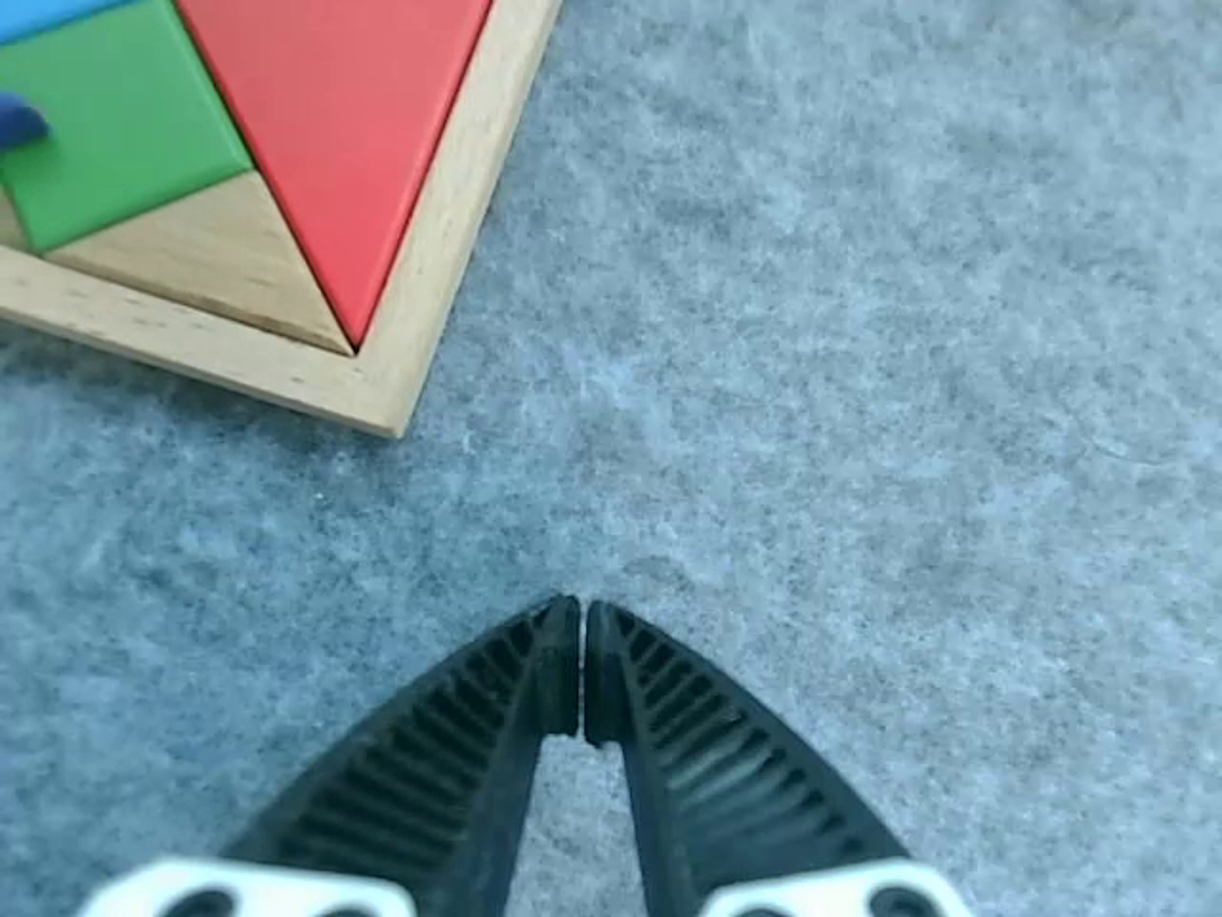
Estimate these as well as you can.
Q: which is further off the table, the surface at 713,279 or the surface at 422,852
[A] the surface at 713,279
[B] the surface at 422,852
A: B
